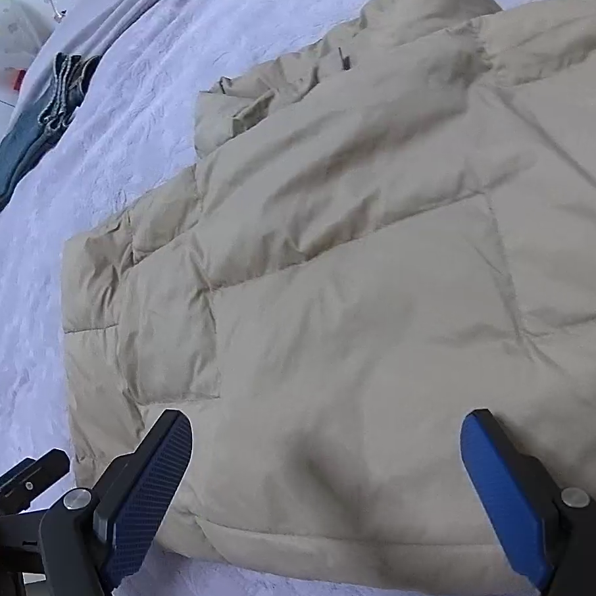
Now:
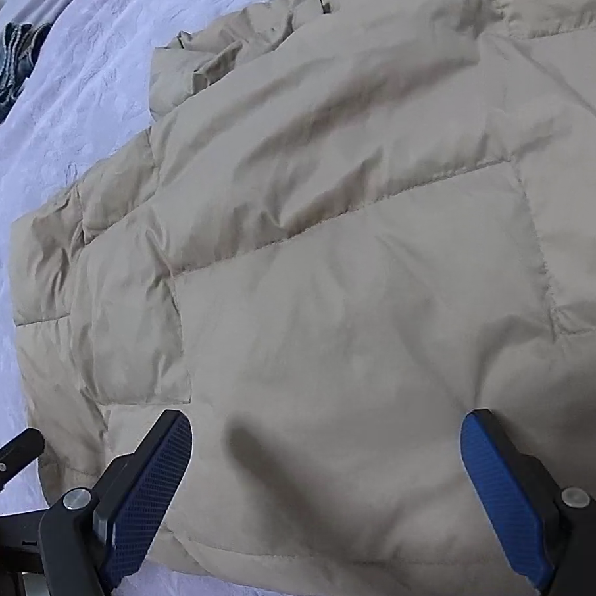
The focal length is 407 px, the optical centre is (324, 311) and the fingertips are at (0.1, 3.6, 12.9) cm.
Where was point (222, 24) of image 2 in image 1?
[258, 72]
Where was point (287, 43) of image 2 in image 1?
[311, 94]
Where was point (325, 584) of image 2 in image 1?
[323, 563]
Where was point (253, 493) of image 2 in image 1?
[265, 476]
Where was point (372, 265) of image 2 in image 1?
[368, 282]
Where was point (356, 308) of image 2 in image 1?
[353, 318]
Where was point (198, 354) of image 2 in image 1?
[228, 357]
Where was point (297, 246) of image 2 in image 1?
[312, 267]
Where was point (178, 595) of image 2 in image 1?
[193, 584]
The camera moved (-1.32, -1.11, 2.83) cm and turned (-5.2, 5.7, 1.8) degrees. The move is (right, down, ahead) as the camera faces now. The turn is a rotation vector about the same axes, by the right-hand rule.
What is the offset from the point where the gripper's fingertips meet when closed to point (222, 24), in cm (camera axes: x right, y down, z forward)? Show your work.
Same point in image 1: (258, 72)
Lens distortion: too large to triangulate
Depth by eye ≈ 22.1 cm
Right of the camera ≈ -7.1 cm
Down from the camera ≈ -19.7 cm
Offset = (right, down, depth) - fingertips = (-7.1, -19.7, 22.1) - (0.1, 3.6, 12.9) = (-7.2, -23.3, 9.2) cm
If I closed now, would that point be between the fingertips? no
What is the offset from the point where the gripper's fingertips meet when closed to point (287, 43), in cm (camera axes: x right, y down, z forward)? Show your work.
Same point in image 1: (311, 94)
Lens distortion: too large to triangulate
Depth by eye ≈ 14.2 cm
Right of the camera ≈ -1.5 cm
Down from the camera ≈ -11.2 cm
Offset = (right, down, depth) - fingertips = (-1.5, -11.2, 14.2) - (0.1, 3.6, 12.9) = (-1.6, -14.8, 1.3) cm
If I closed now, would that point be between the fingertips? no
